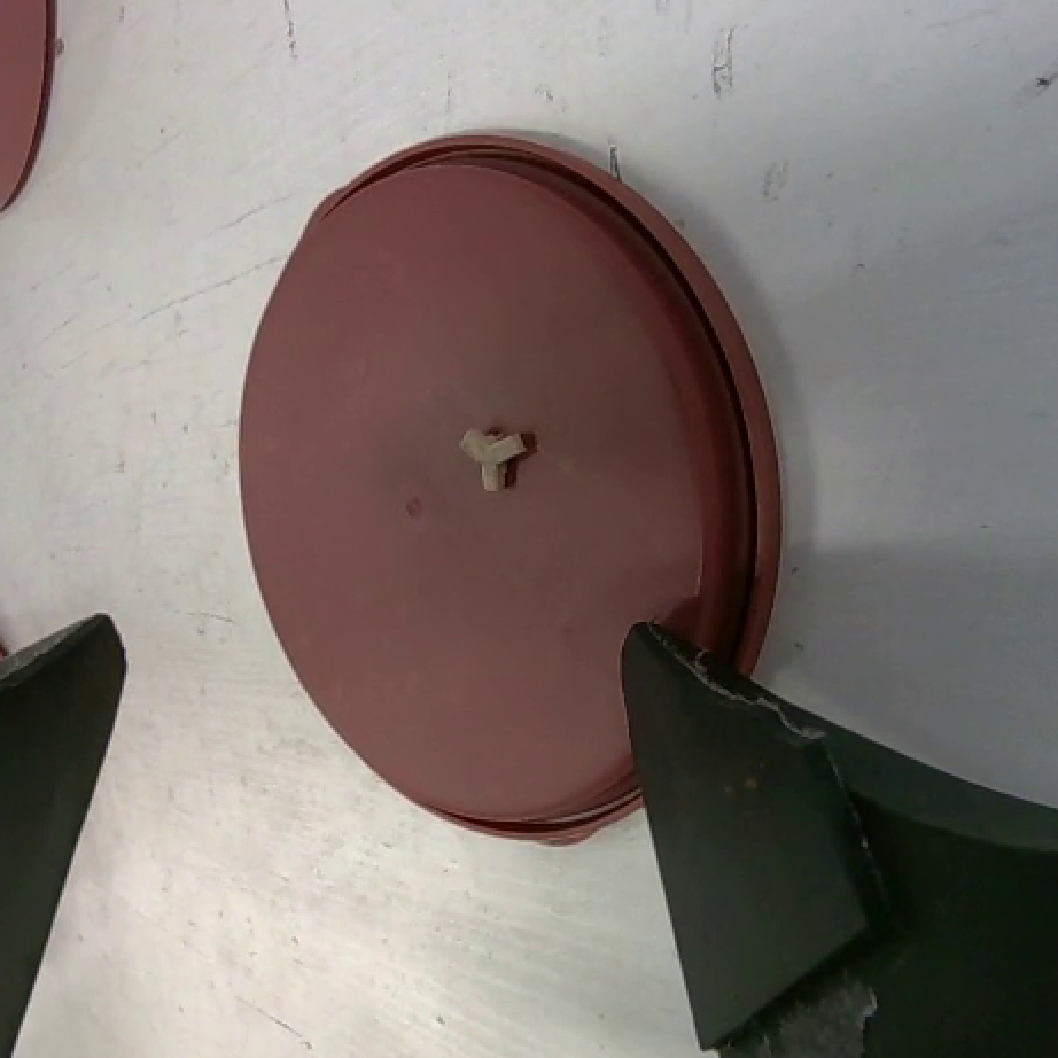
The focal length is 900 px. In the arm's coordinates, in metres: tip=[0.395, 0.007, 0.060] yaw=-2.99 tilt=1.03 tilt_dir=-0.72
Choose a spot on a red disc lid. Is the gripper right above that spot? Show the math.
Red disc lid: at (496, 453)
Going straight down, the gripper lands at: (506, 608)
Gap right in the image ≈ -0.001 m
Gap up in the image ≈ 0.029 m
Image right, in the arm's axes = (cos(yaw), sin(yaw)) = (cos(-2.99), sin(-2.99)) = (-0.989, -0.151)
Image up, in the arm's axes = (-sin(yaw), cos(yaw)) = (0.151, -0.989)
Move = gap right × image right + gap up × image up = -0.001 × (-0.989, -0.151) + 0.029 × (0.151, -0.989) = (0.005, -0.029) m
Target = tip + move = (0.395, 0.007) + (0.005, -0.029) = (0.400, -0.022) m
Length of the move = √(0.005² + (-0.029)²) = 0.029 m
Lined up (within 0.02 m)? 0.029 ≥ 0.02, so no
